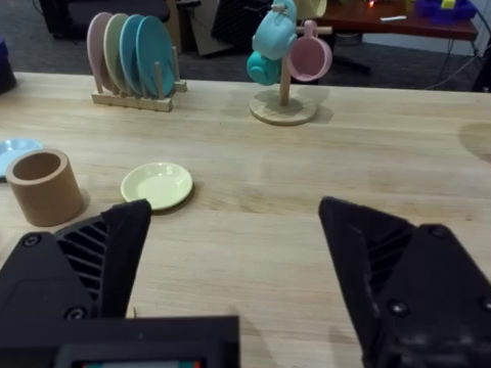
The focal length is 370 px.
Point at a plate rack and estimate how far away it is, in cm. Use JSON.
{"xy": [134, 102], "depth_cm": 56.7}
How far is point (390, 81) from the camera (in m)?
2.501
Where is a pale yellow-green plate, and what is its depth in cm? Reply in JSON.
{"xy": [157, 184], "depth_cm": 43.1}
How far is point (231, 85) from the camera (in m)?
0.633
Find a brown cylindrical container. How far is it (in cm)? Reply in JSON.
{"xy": [44, 186], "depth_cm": 35.4}
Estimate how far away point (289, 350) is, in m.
0.287
